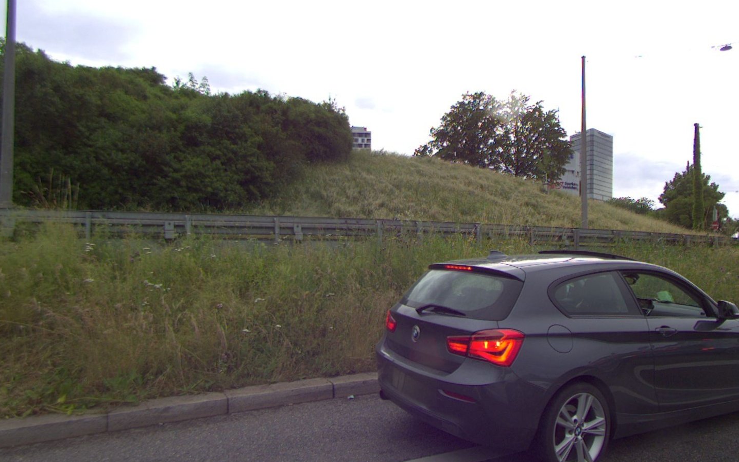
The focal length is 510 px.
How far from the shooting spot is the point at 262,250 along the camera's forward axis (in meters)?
8.32

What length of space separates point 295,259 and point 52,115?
1891 centimetres

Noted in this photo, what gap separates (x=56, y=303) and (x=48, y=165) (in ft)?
55.9

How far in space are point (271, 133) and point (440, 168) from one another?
629 inches

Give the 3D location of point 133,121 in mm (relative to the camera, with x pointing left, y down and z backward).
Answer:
(9999, -4455, -22141)

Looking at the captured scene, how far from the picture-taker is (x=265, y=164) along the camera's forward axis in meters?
25.5

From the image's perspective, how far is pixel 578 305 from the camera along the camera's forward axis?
3897 mm

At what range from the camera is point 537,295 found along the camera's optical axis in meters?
4.74

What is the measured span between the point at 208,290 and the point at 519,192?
34092 millimetres

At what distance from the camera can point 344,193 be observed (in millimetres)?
28038

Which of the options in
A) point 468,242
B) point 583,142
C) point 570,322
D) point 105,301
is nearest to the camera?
point 570,322

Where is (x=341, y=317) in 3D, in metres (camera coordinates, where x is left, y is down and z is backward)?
(0.35, 1.05, -6.40)

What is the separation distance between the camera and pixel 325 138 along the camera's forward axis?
33.7 metres

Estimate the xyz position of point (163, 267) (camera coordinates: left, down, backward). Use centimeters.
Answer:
(259, 44, -649)

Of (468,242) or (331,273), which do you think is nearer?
(331,273)

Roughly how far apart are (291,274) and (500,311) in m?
3.71

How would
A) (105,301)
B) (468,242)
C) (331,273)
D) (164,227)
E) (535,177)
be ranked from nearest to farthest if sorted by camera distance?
(105,301)
(331,273)
(164,227)
(468,242)
(535,177)

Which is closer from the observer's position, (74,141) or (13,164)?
(13,164)

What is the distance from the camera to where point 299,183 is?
27.1m

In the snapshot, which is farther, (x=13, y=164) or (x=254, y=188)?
(x=254, y=188)

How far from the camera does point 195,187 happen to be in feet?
73.7

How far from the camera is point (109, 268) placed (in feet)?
22.2

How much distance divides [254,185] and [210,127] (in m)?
3.26
